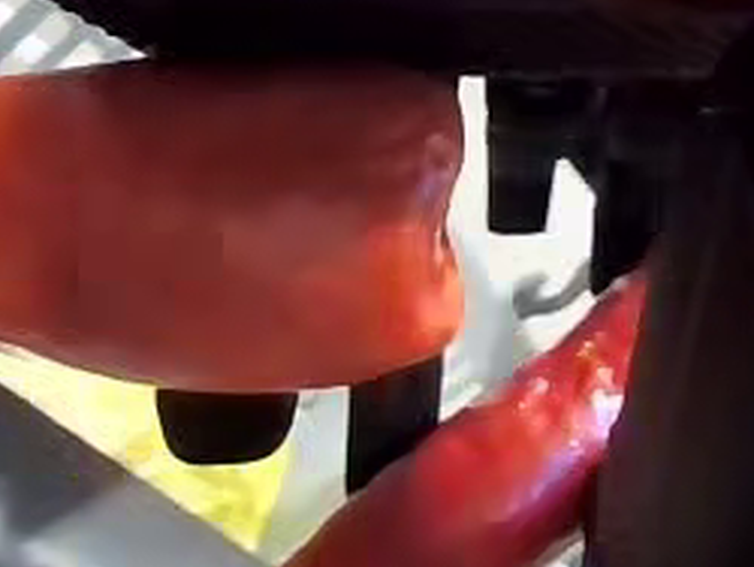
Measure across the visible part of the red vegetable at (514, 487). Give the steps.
Actual span ≈ 2.3 cm
Edge pixels: (456, 416), (561, 544)
Span in the image = √((561 − 456)² + (544 − 416)²) = 166 px
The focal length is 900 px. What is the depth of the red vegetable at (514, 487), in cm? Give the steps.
Distance = focal length × actual span ÷ span in the image = 900 × 2.3 ÷ 166 = 12.5 cm
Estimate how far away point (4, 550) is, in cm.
6.8
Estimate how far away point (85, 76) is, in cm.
9.2
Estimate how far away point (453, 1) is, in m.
0.066
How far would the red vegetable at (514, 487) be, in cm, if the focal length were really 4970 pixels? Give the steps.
Distance = focal length × actual span ÷ span in the image = 4970 × 2.3 ÷ 166 = 68.9 cm
